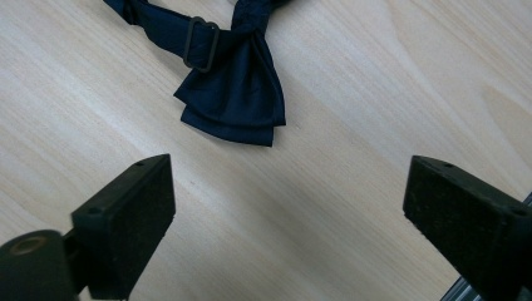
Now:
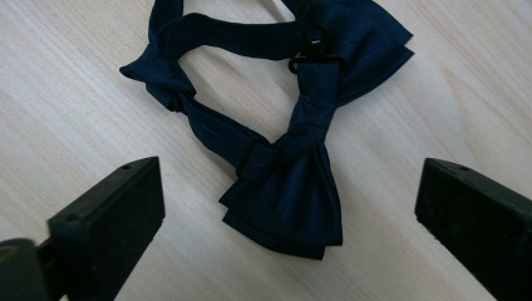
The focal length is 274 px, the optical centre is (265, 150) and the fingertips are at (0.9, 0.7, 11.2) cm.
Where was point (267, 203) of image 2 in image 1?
[217, 95]
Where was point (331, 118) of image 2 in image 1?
[269, 16]
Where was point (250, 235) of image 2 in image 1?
[206, 129]
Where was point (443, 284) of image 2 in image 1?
[392, 171]
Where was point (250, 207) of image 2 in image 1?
[202, 100]
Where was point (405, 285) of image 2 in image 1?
[356, 173]
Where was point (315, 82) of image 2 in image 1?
out of view
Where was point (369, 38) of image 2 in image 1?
out of view
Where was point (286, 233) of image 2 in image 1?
[236, 120]
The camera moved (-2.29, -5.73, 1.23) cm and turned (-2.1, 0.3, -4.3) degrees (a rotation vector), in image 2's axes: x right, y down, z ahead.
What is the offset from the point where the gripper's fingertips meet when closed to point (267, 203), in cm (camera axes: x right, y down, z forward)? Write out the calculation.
Match in image 1: (217, 95)
Lens distortion: small
Corrected for the turn = (217, 95) rotated by (2.1, -0.3, 4.3) degrees = (220, 81)
Shift in y = 81 - 203 = -122 px
Pixels from centre = 81 - 150 = -69 px
Depth = (focal length * move down - pixels from centre * move ahead) / shift = (274 * (-5.73) - (-69) * 1.23) / (-122) = (-1570.02 - (-84.87)) / (-122) = -1485.15 / (-122) = 12.2 cm
Right of the camera = (x - centre x) * depth / focal length = (267 - 265) * 12.2 / 274 = 0.1 cm
Down from the camera = (y - centre y) * depth / focal length = (203 - 150) * 12.2 / 274 = 2.4 cm
From the fingertips = (right, down, depth) - fingertips = (0.1, 2.4, 12.2) - (0.9, 0.7, 11.2) = (-0.8, 1.7, 1.0) cm
Between the fingers? no
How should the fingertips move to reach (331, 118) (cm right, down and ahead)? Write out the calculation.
Match in image 1: (269, 16)
Lens distortion: small
Corrected for the turn = (269, 16) rotated by (2.1, -0.3, 4.3) degrees = (278, 4)
Shift in y = 4 - 118 = -114 px
Pixels from centre = 4 - 150 = -146 px
Depth = (focal length * move down - pixels from centre * move ahead) / shift = (274 * (-5.73) - (-146) * 1.23) / (-114) = (-1570.02 - (-179.58)) / (-114) = -1390.44 / (-114) = 12.2 cm
Right of the camera = (x - centre x) * depth / focal length = (331 - 265) * 12.2 / 274 = 2.9 cm
Down from the camera = (y - centre y) * depth / focal length = (118 - 150) * 12.2 / 274 = -1.4 cm
From the fingertips = (right, down, depth) - fingertips = (2.9, -1.4, 12.2) - (0.9, 0.7, 11.2) = (2.0, -2.1, 1.0) cm
Between the fingers? no
